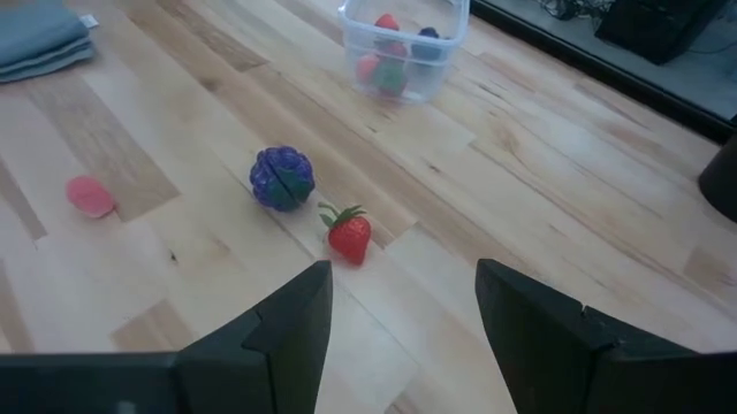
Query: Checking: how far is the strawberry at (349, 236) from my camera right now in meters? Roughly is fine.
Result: It's roughly 0.27 m from the lens.
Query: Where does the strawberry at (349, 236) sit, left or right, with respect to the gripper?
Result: Left, as far as I can tell.
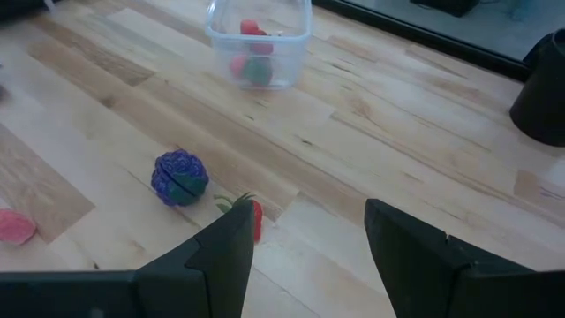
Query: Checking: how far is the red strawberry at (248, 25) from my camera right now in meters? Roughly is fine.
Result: It's roughly 0.43 m from the lens.
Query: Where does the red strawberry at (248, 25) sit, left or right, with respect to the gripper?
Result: Left, as far as I can tell.
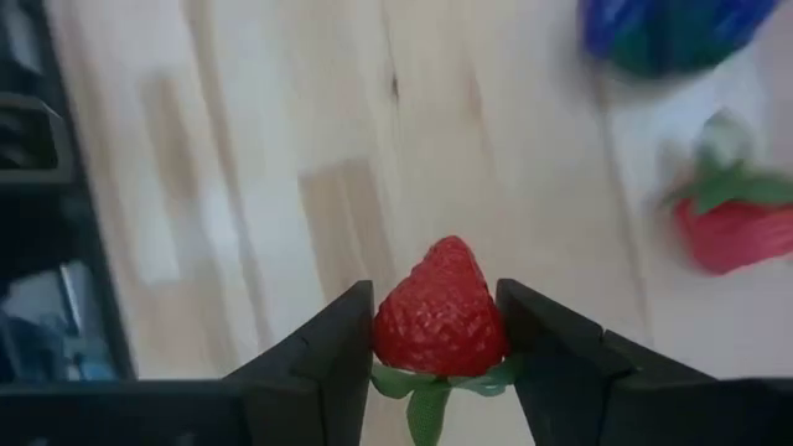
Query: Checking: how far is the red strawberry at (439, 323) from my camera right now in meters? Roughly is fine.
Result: It's roughly 0.09 m from the lens.
